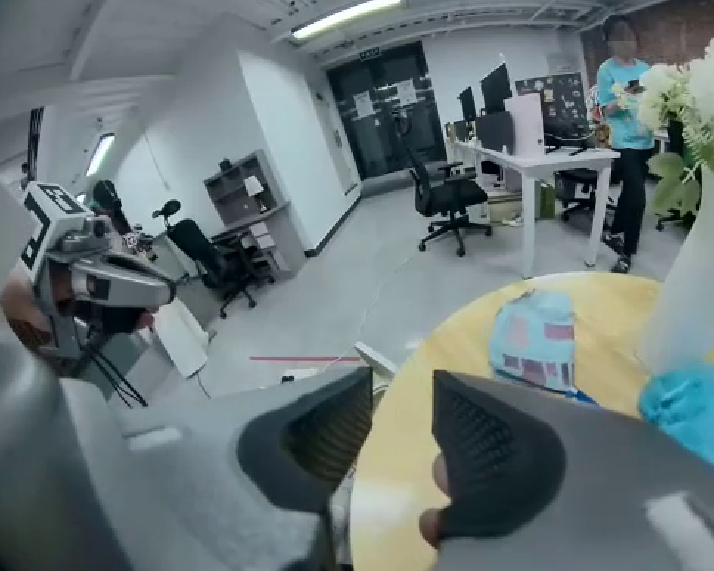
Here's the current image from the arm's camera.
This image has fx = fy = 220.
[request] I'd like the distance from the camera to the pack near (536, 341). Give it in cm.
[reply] The depth is 23.3 centimeters.
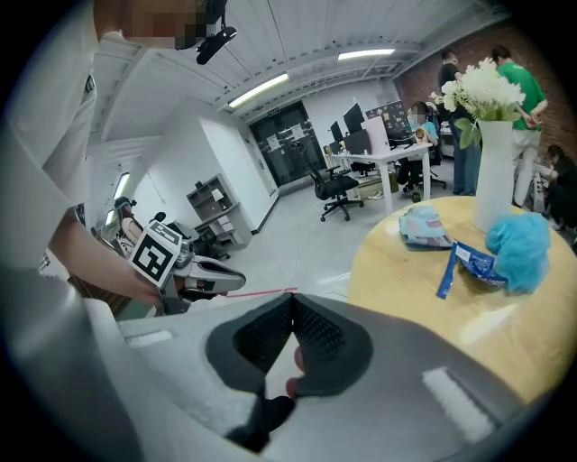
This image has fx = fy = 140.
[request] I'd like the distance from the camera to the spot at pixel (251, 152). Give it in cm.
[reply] The depth is 338.9 centimeters.
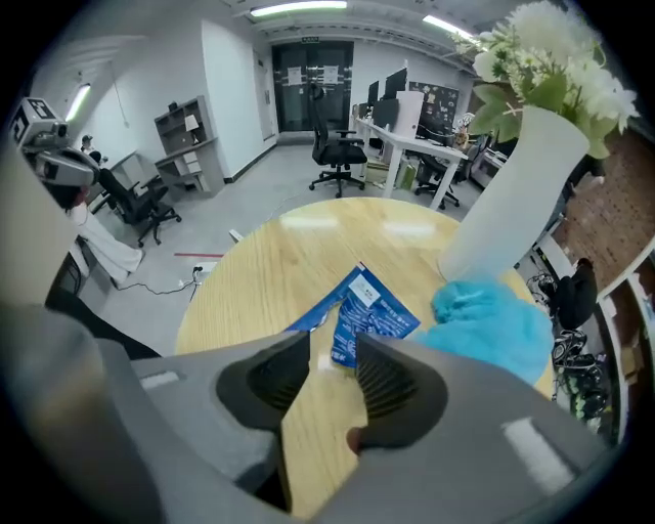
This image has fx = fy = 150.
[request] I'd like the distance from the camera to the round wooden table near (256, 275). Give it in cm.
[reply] The depth is 20.1 centimeters.
